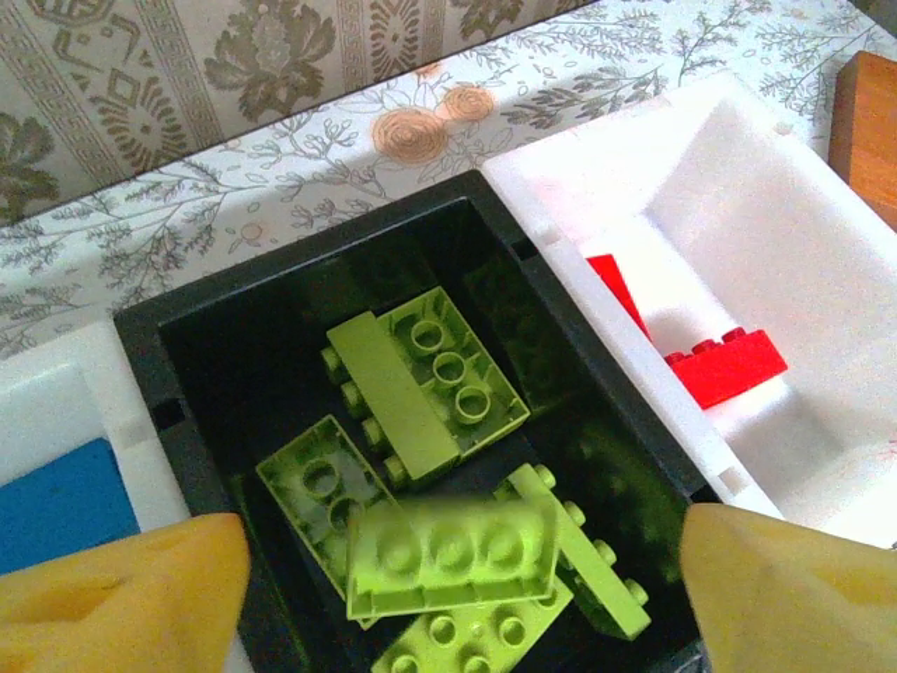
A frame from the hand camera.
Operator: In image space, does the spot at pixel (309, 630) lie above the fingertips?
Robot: no
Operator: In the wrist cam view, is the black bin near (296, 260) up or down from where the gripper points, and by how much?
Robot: 2 centimetres up
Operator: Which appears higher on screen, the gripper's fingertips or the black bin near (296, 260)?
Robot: the black bin near (296, 260)
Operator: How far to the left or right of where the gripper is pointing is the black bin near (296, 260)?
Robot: 5 centimetres to the left
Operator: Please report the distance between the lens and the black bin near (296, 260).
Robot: 16 centimetres
